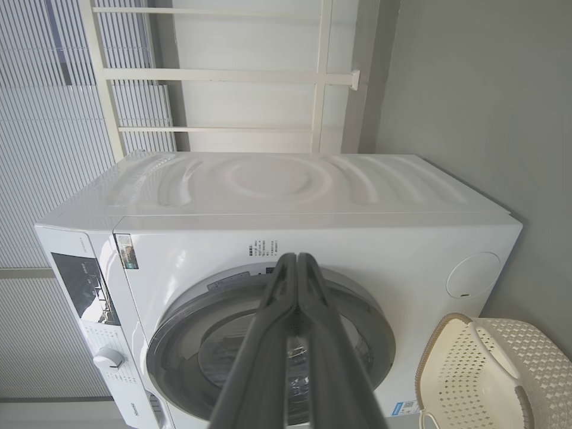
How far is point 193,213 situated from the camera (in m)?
0.46

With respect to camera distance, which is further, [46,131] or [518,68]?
[46,131]

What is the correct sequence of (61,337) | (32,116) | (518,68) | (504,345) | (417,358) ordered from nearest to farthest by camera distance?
(504,345) → (518,68) → (417,358) → (32,116) → (61,337)

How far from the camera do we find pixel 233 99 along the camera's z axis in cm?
109.4

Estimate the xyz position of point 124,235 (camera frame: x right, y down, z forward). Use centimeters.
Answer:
(-23.2, 3.0, 41.9)

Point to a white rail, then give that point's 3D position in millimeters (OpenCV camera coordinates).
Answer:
[319, 78], at (117, -481, 1028)

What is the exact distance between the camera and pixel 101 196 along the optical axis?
1.690ft

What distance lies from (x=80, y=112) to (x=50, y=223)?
3.088ft

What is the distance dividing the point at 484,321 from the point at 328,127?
35.80 inches

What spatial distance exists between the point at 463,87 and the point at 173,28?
36.57 inches

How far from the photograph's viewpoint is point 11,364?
5.763 feet

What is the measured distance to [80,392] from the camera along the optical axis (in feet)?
6.25

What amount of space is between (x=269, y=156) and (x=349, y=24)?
697 millimetres

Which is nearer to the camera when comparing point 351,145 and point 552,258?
point 552,258

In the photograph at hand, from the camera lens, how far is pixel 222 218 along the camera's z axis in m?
0.45

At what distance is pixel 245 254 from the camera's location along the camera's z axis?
1.452 ft

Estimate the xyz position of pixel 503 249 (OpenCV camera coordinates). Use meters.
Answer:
(0.349, 0.057, 0.463)

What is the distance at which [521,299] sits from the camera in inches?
19.62
